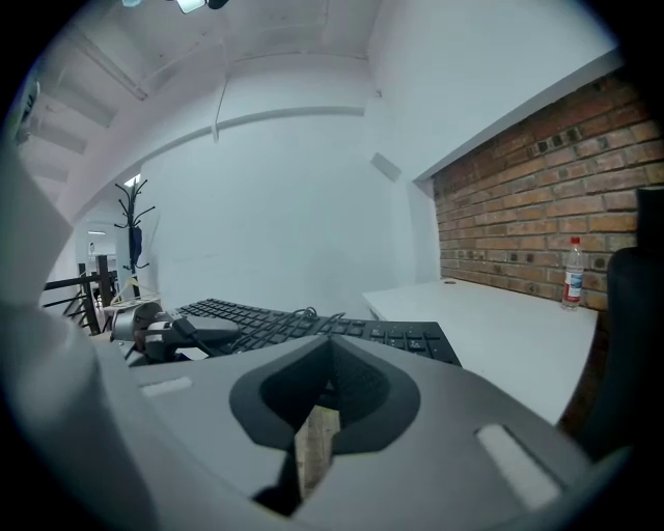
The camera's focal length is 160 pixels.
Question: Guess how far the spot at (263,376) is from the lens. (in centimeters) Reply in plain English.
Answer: In camera coordinates, the spot at (263,376) has a depth of 5.6 centimeters.

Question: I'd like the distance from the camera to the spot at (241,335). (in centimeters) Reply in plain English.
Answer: The depth of the spot at (241,335) is 15.2 centimeters.

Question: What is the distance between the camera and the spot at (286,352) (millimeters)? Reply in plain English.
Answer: The spot at (286,352) appears at a camera distance of 80 millimeters.

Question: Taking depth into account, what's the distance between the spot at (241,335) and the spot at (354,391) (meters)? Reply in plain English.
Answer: The actual distance between the spot at (241,335) and the spot at (354,391) is close to 0.137 meters.

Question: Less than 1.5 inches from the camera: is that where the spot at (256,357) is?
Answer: No

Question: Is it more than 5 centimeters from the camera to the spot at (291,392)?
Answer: Yes

